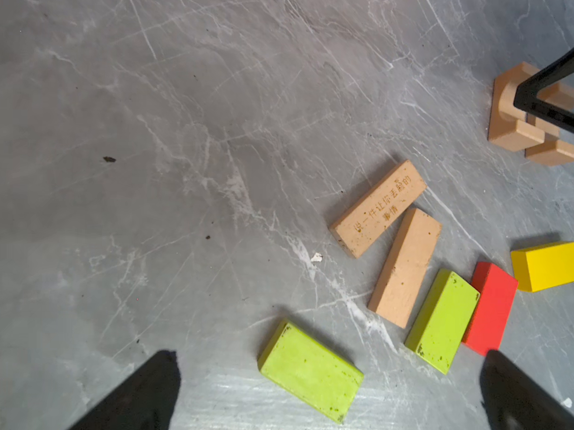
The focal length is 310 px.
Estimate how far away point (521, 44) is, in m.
0.302
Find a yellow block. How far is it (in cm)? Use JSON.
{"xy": [547, 266], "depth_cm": 25.7}
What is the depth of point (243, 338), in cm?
19.3
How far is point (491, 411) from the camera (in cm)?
9.0
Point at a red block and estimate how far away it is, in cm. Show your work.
Pixel: (491, 307)
Edges: (474, 350), (499, 267)
Size in the image = √((499 − 474)² + (350 − 267)²) = 87 px
Actual size ≈ 6.1 cm
Distance = focal length × actual size ÷ size in the image = 310 × 6.1 ÷ 87 = 21.7 cm
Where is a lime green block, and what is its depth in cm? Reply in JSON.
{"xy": [442, 321], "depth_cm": 22.1}
